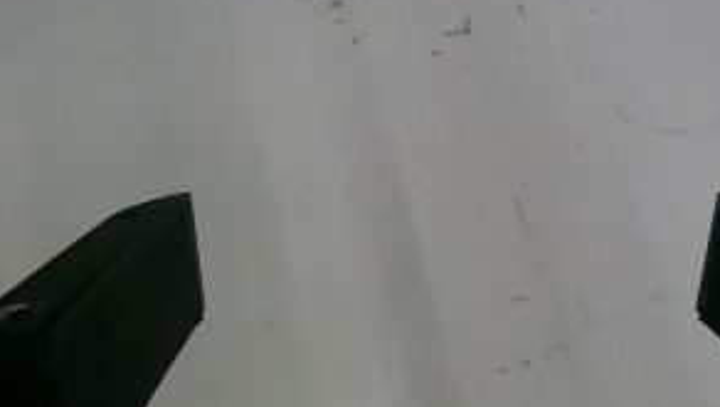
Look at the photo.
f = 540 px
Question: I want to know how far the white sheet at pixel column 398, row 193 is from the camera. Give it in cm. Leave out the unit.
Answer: 25.1

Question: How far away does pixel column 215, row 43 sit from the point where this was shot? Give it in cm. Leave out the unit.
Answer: 27.0

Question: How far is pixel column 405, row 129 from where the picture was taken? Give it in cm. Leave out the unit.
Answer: 25.7

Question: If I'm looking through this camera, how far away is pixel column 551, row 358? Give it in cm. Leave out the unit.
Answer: 23.4

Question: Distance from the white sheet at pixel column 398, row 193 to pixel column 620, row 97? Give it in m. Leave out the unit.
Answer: 0.121

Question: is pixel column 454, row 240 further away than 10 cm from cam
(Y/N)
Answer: Y.

